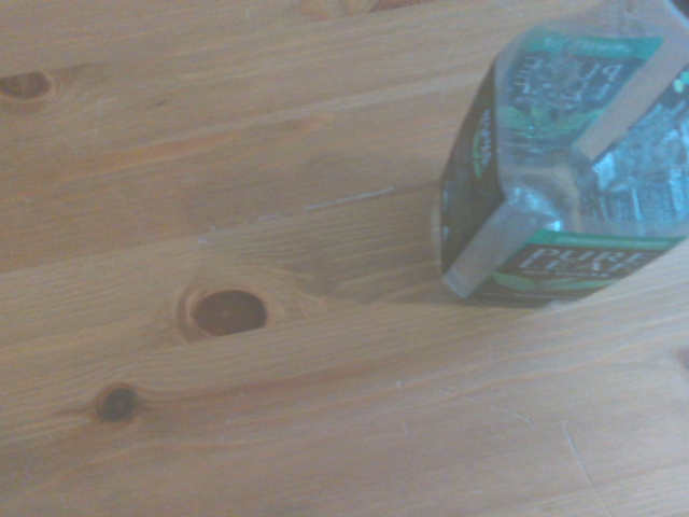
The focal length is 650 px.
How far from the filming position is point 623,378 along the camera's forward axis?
280 millimetres

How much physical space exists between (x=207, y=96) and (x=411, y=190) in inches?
4.12

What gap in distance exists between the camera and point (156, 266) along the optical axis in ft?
0.930

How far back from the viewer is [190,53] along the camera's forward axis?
1.016 feet

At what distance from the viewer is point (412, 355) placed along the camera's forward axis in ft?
0.914

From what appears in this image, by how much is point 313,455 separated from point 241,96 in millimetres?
165

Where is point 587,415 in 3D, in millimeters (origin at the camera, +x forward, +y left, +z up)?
(276, -103, -63)

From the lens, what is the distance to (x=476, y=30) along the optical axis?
320 mm

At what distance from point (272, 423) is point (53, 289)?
110 millimetres

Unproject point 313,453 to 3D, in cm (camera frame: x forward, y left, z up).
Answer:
(26.7, 1.1, -7.7)

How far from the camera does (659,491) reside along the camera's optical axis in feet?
0.882

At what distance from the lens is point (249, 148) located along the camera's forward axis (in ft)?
0.982

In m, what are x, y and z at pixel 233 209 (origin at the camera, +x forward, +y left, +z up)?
(0.291, 0.048, 0.025)

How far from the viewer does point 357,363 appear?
0.277 m

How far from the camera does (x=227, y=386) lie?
0.272 m

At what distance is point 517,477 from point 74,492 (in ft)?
0.581

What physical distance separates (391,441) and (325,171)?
0.122m

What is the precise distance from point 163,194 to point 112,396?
0.295 feet
